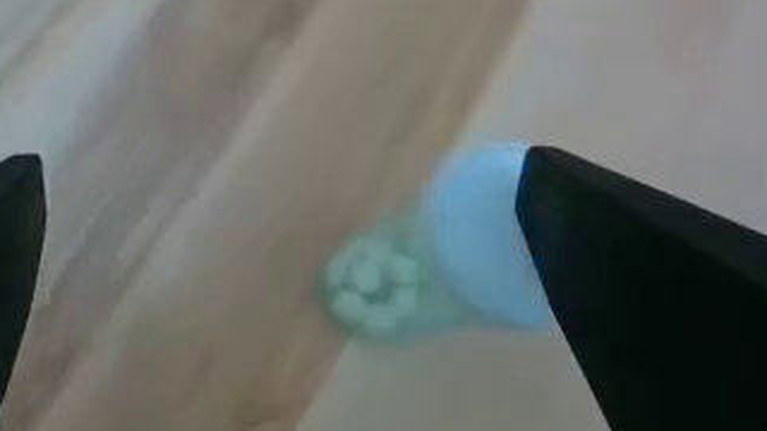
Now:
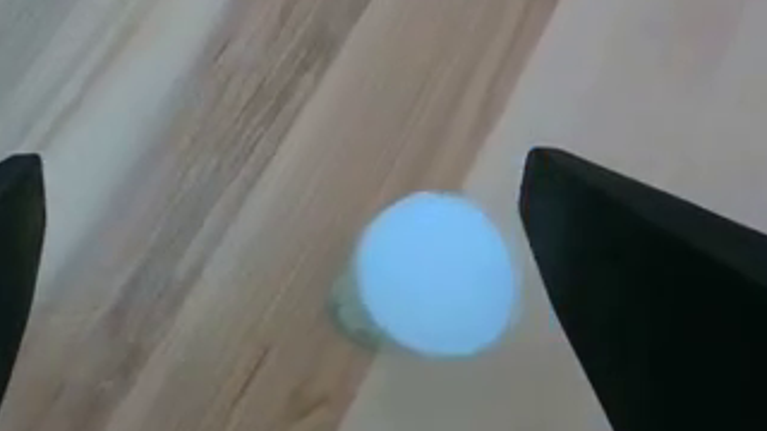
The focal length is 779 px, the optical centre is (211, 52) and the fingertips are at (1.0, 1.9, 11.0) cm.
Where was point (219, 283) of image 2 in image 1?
[165, 272]
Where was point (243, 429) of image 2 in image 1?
[192, 429]
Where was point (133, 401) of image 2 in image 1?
[69, 396]
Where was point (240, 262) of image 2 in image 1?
[190, 249]
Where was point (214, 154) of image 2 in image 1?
[165, 130]
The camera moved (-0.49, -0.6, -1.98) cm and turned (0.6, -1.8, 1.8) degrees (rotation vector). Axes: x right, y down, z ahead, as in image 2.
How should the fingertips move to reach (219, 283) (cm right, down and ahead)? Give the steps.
Match in image 1: (165, 272)
Lens distortion: small
Without the rotation = (165, 272) rotated by (-0.6, 1.8, -1.8) degrees = (196, 282)
Shift in x = 196 − 219 = -23 px
Pixels from centre = 196 − 211 = -15 px
Depth = (focal length × move right − pixels from centre × move ahead) ÷ shift = (779 × (-0.49) − (-15) × (-1.98)) ÷ (-23) = (-381.71 − 29.7) ÷ (-23) = -411.41 ÷ (-23) = 17.9 cm
Right of the camera = (x − centre x) × depth ÷ focal length = (219 − 211) × 17.9 ÷ 779 = 0.2 cm
Down from the camera = (y − centre y) × depth ÷ focal length = (283 − 52) × 17.9 ÷ 779 = 5.3 cm
Offset = (right, down, depth) − fingertips = (0.2, 5.3, 17.9) − (1.0, 1.9, 11.0) = (-0.8, 3.4, 6.9) cm
Between the fingers? no
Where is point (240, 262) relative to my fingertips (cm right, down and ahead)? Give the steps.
Match in image 1: (190, 249)
Lens distortion: small
Without the rotation = (190, 249) rotated by (-0.6, 1.8, -1.8) degrees = (221, 258)
Shift in x = 221 − 240 = -19 px
Pixels from centre = 221 − 211 = 10 px
Depth = (focal length × move right − pixels from centre × move ahead) ÷ shift = (779 × (-0.49) − 10 × (-1.98)) ÷ (-19) = (-381.71 − (-19.8)) ÷ (-19) = -361.91 ÷ (-19) = 19.0 cm
Right of the camera = (x − centre x) × depth ÷ focal length = (240 − 211) × 19.0 ÷ 779 = 0.7 cm
Down from the camera = (y − centre y) × depth ÷ focal length = (262 − 52) × 19.0 ÷ 779 = 5.1 cm
Offset = (right, down, depth) − fingertips = (0.7, 5.1, 19.0) − (1.0, 1.9, 11.0) = (-0.3, 3.2, 8.0) cm
Between the fingers? no
